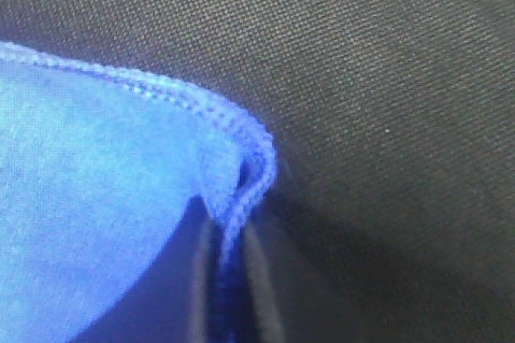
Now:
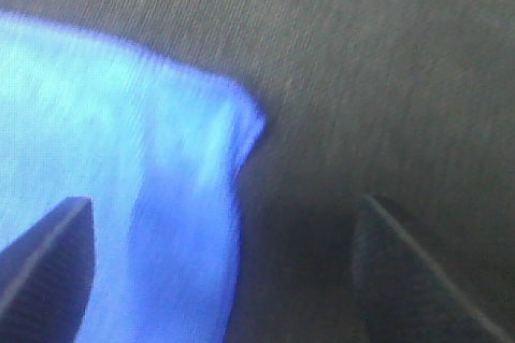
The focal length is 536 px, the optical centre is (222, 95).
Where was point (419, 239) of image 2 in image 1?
on the gripper
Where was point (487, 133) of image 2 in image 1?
out of view
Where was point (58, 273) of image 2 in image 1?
on the gripper
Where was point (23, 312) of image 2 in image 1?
on the gripper
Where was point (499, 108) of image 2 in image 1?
out of view
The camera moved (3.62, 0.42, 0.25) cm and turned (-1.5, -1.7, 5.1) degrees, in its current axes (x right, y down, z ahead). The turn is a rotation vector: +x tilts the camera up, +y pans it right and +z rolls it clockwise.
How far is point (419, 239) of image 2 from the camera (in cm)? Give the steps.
Same point in image 1: it moves with the camera, so can't triangulate
Depth ≈ 9.6 cm
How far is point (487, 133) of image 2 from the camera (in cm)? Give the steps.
Same point in image 1: out of view, so can't triangulate
Depth ≈ 15.7 cm
